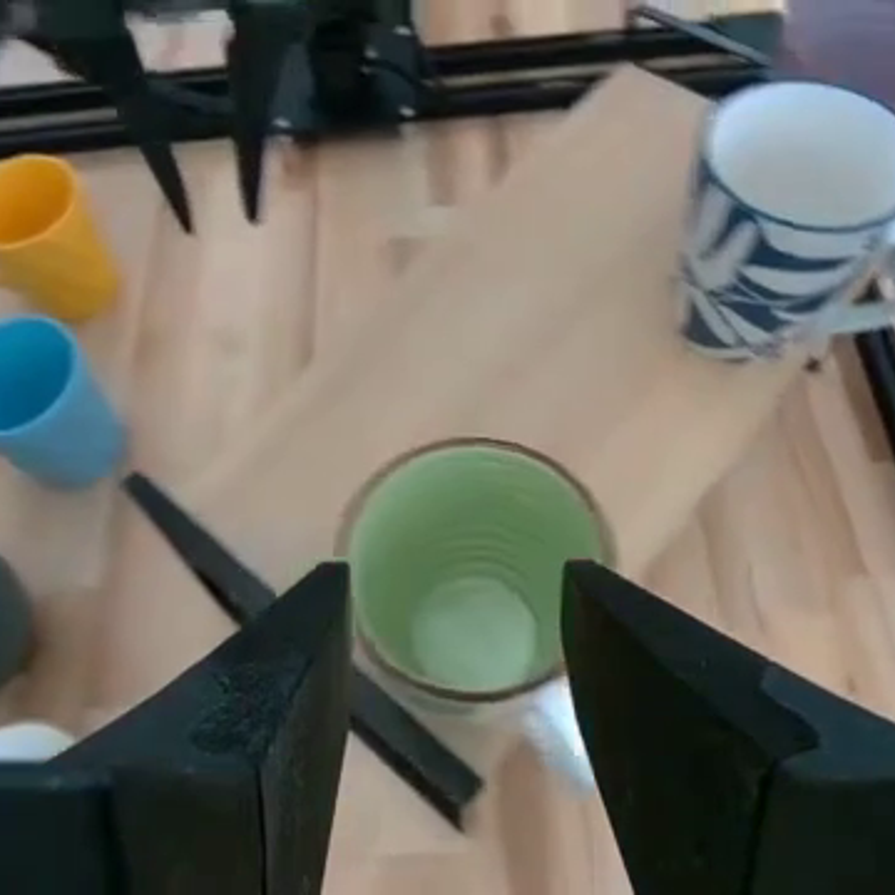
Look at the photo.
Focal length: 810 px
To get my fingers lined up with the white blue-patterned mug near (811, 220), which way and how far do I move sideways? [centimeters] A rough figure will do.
Right by 15 centimeters.
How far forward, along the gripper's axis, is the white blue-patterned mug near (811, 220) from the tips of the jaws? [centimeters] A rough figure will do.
23 centimeters.
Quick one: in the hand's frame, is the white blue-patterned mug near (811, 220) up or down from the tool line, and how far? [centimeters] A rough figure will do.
Up by 3 centimeters.
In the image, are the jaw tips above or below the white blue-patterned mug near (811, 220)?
Below.
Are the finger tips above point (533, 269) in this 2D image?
No.
